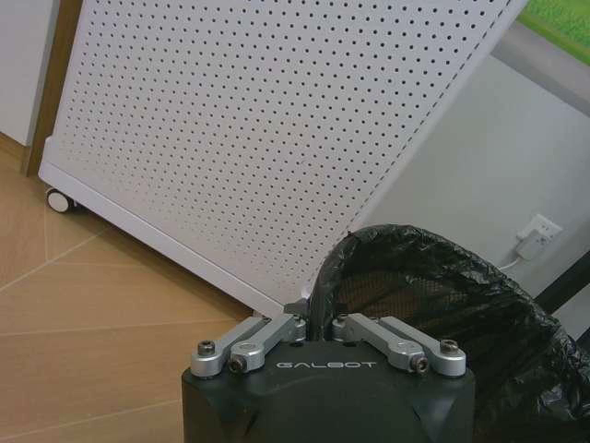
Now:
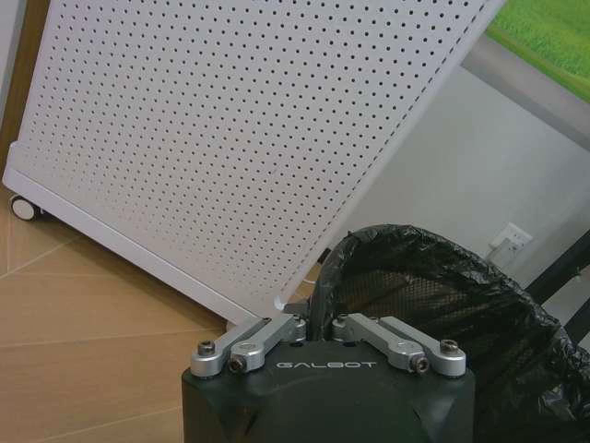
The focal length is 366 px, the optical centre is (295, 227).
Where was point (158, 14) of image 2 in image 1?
[187, 7]
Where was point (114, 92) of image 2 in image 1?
[145, 86]
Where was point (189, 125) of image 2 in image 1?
[217, 117]
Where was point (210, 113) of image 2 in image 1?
[239, 104]
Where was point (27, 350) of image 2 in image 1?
[67, 336]
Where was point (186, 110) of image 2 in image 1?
[215, 102]
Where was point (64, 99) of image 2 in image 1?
[97, 92]
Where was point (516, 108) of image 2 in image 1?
[546, 95]
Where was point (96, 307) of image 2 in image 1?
[128, 296]
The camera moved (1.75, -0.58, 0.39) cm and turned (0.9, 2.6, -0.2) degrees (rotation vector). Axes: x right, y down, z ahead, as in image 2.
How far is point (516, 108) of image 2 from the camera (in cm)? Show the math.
Match in image 1: (546, 95)
Lens distortion: small
Corrected for the turn = (546, 95) rotated by (-0.9, -2.6, 0.2) degrees = (521, 106)
Disparity in x = 521 - 516 = 5 px, too small to triangulate
Estimated depth ≈ 94.0 cm
